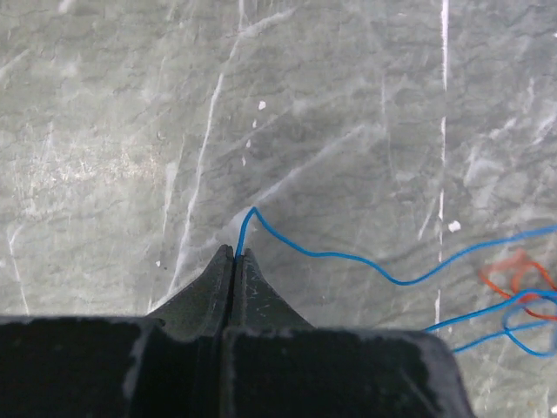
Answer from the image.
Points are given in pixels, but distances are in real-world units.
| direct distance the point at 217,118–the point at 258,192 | 4.2 cm. |
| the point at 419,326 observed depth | 22.1 cm. |
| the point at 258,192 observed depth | 19.3 cm. |
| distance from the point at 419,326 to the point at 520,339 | 6.9 cm. |
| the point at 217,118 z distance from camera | 18.5 cm. |
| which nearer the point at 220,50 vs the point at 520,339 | The point at 220,50. |
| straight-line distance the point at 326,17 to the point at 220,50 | 5.7 cm. |
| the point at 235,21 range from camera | 18.2 cm. |
